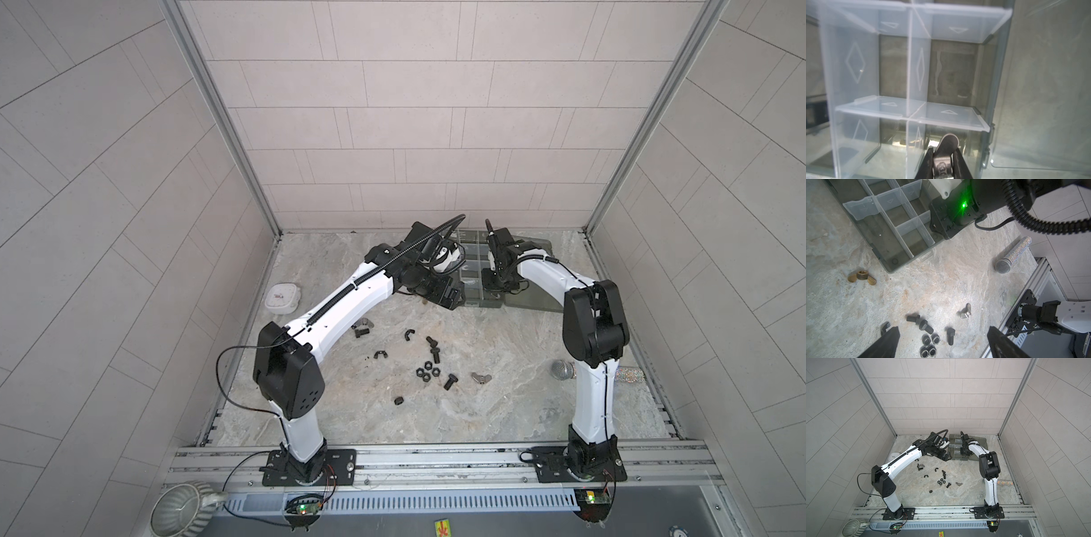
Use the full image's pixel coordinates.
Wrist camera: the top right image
The in-plane displacement between the gripper axis and the silver wing nut at (947, 142) amounts to 0.5 cm right and 1.4 cm up.
The silver wing nut at (947, 142) sits 8.7 cm from the camera.
